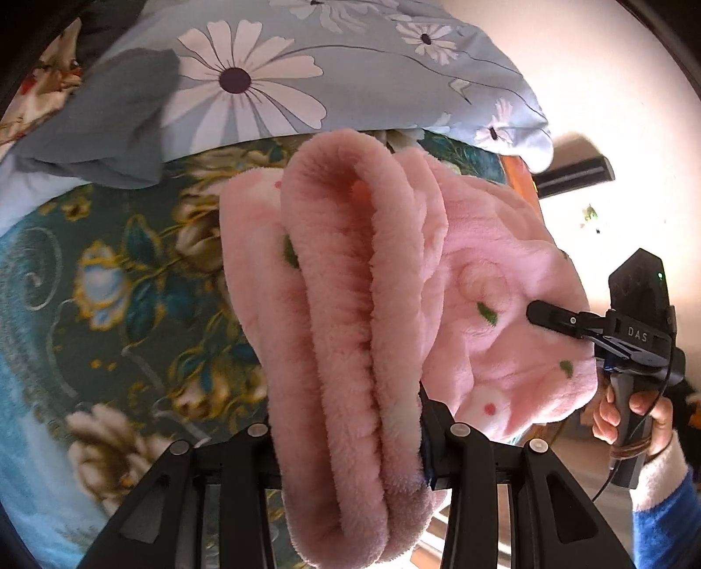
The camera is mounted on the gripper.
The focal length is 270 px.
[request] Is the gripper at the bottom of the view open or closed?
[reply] Partly open, gripping thick fabric
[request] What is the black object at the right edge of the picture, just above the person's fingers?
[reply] It is a handheld black gripper device marked DAS.
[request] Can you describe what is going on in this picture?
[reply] A black gripper at the bottom of the view is holding a folded piece of fluffy pink fabric above a surface covered in a dark floral cloth. On the right, a hand is using a second black gripper device at the other end of the fabric. Blue-grey bedding with large white daisies lies at the top.
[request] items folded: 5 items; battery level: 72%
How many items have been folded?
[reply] 5 items have been folded.
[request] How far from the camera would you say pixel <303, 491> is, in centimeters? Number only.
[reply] 6.9
